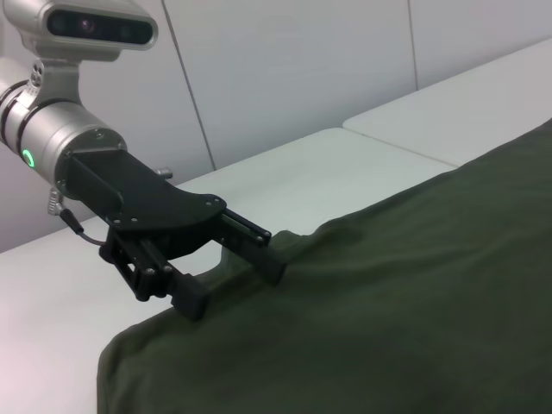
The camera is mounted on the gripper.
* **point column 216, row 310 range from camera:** 467 millimeters.
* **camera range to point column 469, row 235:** 487 millimeters.
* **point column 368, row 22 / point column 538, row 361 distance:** 667 millimeters.
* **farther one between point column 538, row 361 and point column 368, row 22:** Point column 368, row 22.
